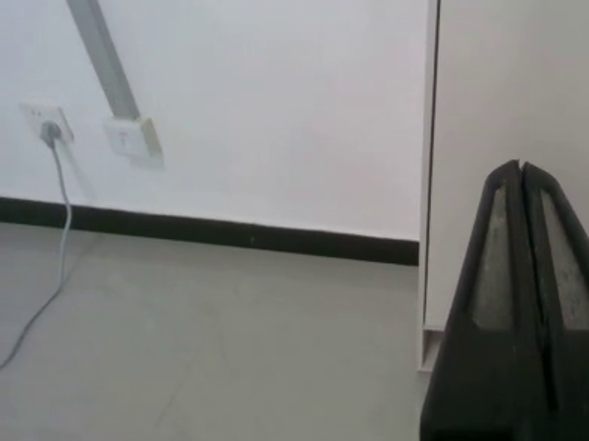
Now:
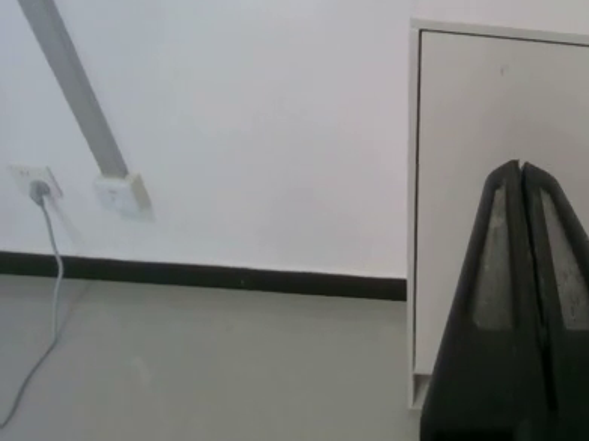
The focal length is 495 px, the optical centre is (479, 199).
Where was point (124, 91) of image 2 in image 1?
[137, 23]
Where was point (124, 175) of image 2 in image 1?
[135, 116]
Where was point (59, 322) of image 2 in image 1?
[65, 272]
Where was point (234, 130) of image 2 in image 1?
[247, 69]
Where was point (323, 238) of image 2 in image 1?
[334, 193]
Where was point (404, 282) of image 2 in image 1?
[416, 244]
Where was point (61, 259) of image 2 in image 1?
[70, 209]
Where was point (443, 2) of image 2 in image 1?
out of view
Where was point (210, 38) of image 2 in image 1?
out of view
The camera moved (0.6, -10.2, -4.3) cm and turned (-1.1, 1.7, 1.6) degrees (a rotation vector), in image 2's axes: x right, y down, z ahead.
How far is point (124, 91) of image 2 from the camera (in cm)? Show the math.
In image 1: (137, 23)
Lens distortion: small
Without the rotation = (137, 23) rotated by (1.1, -1.7, -1.6) degrees = (107, 18)
Shift in y = 18 - 91 = -73 px
Pixels from centre = 18 - 199 = -181 px
Depth = (focal length * move down - pixels from centre * move ahead) / shift = (495 * (-10.2) - (-181) * (-4.3)) / (-73) = (-5049 - 778.3) / (-73) = -5827.3 / (-73) = 79.8 cm
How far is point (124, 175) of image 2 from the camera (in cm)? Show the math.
In image 1: (135, 116)
Lens distortion: small
Without the rotation = (135, 116) rotated by (1.1, -1.7, -1.6) degrees = (109, 114)
Shift in y = 114 - 175 = -61 px
Pixels from centre = 114 - 199 = -85 px
Depth = (focal length * move down - pixels from centre * move ahead) / shift = (495 * (-10.2) - (-85) * (-4.3)) / (-61) = (-5049 - 365.5) / (-61) = -5414.5 / (-61) = 88.8 cm
